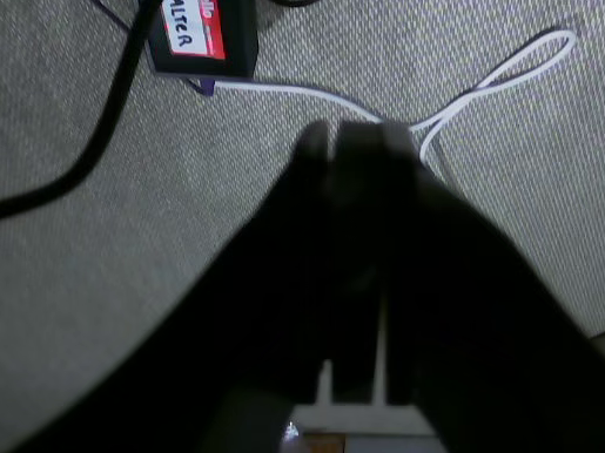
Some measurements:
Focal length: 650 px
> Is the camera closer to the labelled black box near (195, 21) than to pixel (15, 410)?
Yes
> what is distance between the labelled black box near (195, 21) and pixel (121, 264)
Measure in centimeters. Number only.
54.8
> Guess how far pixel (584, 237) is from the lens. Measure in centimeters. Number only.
92.8
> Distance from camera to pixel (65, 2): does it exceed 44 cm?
Yes
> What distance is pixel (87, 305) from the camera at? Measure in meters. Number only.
1.157
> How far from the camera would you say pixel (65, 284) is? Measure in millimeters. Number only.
1105
